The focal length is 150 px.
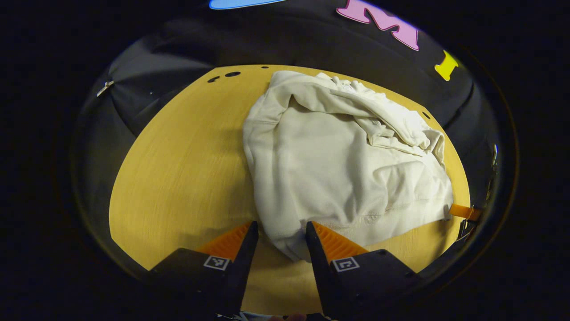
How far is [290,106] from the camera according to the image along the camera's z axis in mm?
231

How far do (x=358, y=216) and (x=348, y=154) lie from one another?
0.313ft

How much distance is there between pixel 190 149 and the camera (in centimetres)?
19.6

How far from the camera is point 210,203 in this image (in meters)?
0.152

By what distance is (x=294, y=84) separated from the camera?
0.204 meters

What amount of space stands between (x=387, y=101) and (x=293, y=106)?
1.157 feet

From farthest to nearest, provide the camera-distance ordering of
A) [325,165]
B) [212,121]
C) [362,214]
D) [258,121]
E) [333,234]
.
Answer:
[212,121]
[258,121]
[325,165]
[362,214]
[333,234]

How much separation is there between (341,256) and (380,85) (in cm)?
71.0

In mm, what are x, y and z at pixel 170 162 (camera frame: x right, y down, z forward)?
(-186, -1, 180)

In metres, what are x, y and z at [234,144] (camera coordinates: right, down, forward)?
(-0.074, -0.033, 0.204)

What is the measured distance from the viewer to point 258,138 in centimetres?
19.0

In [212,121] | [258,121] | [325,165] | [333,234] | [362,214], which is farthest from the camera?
[212,121]

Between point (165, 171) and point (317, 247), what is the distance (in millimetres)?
237

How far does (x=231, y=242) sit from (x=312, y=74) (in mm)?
543

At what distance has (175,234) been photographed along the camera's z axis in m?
0.120

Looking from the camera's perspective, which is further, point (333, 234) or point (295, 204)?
point (295, 204)

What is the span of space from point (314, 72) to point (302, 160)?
0.448 meters

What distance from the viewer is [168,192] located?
0.152 metres

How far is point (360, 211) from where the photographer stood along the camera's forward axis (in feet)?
0.430

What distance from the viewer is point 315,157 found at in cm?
17.8

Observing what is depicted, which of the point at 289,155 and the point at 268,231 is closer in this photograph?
the point at 268,231

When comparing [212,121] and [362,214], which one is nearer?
[362,214]

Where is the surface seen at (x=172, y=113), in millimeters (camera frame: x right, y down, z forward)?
(-281, -143, 253)
